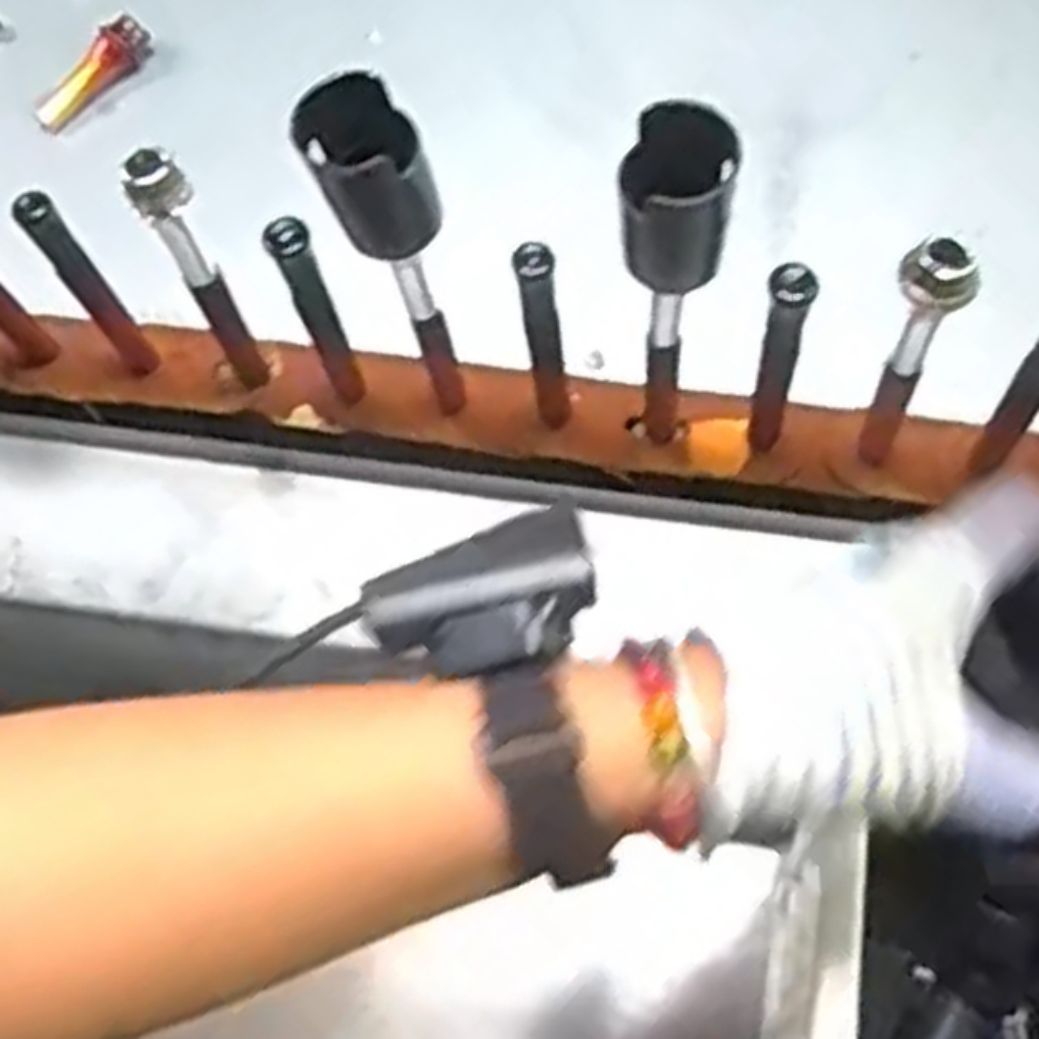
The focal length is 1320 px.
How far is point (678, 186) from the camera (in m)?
0.457
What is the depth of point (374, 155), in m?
0.474
